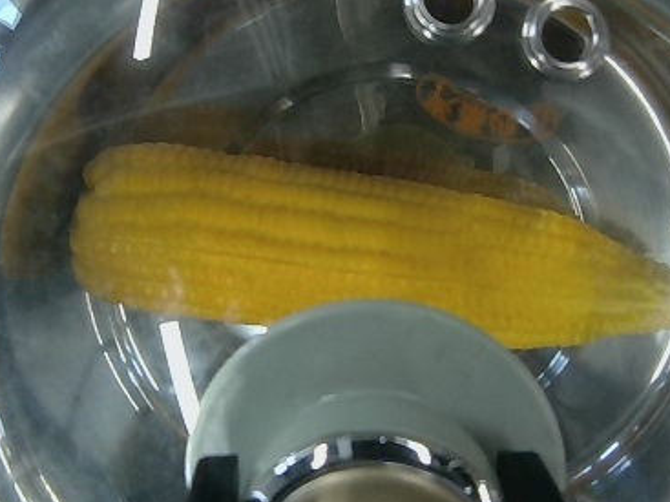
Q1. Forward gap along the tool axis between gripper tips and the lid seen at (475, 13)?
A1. 7.1 centimetres

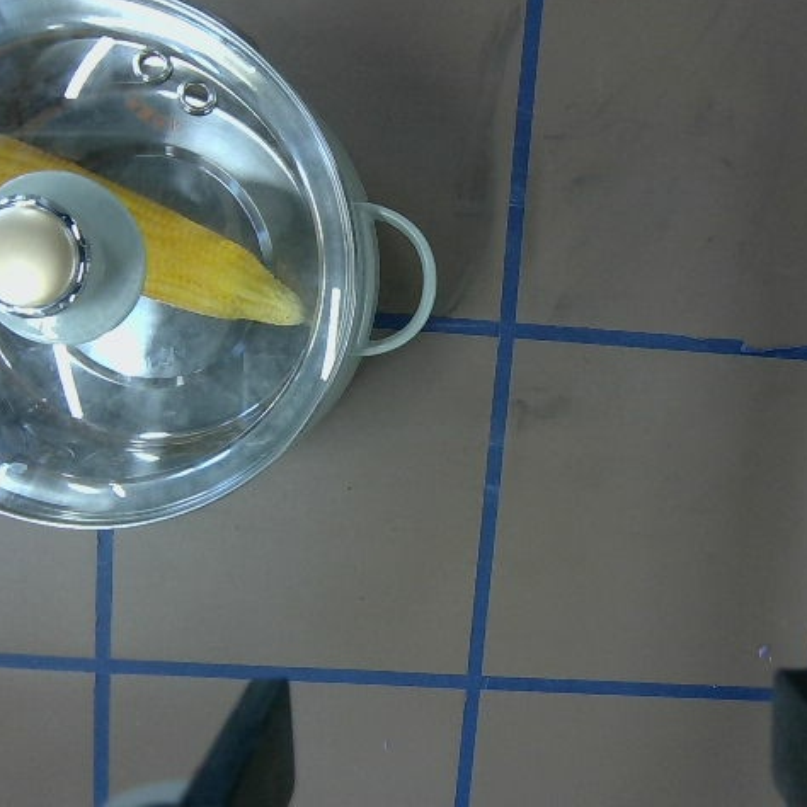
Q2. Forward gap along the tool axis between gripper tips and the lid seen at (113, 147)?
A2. 28.2 centimetres

